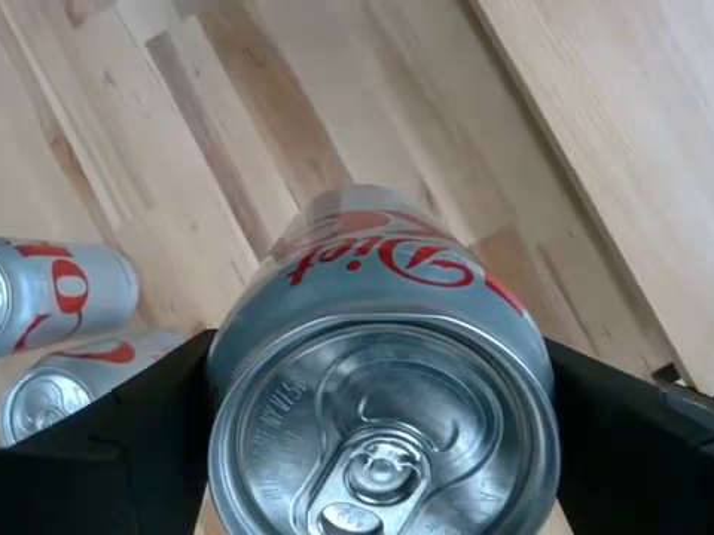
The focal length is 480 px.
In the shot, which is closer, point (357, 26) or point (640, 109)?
point (640, 109)

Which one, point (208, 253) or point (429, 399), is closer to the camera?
point (429, 399)

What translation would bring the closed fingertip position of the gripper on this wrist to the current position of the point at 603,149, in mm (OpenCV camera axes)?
(139, -88, 180)

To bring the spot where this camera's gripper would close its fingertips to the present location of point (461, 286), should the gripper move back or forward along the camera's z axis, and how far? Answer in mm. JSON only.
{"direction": "back", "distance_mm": 34}

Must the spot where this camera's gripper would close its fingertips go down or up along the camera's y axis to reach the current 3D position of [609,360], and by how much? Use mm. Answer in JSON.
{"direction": "down", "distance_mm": 44}

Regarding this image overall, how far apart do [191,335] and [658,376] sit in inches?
12.78

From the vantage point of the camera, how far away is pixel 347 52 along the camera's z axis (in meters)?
0.345

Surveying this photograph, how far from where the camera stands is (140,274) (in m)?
0.353

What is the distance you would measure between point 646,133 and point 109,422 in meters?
0.318

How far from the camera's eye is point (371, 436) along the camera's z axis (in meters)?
0.069

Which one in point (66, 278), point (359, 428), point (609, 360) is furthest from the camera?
point (609, 360)

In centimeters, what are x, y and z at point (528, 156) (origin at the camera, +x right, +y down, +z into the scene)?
(11.7, -7.6, 33.6)

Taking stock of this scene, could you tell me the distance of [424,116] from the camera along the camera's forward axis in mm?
341

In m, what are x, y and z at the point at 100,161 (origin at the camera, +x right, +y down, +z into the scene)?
(-0.195, -0.081, 0.355)

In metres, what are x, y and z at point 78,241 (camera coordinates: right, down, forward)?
(-0.212, -0.020, 0.356)

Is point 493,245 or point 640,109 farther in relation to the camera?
point 493,245

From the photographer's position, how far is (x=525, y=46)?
29.3 centimetres

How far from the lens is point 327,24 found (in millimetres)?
346

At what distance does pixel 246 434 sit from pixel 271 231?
285 millimetres

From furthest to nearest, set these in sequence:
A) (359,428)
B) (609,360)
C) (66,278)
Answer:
(609,360) → (66,278) → (359,428)

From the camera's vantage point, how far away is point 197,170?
0.351 meters

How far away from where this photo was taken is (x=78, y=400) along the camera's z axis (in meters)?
0.230

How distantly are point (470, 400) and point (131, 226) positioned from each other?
1.120ft

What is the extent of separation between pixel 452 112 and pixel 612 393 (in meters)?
0.294

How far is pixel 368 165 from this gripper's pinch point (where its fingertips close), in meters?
0.250

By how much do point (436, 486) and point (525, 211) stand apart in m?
0.292

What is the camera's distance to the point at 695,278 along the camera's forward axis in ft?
0.935
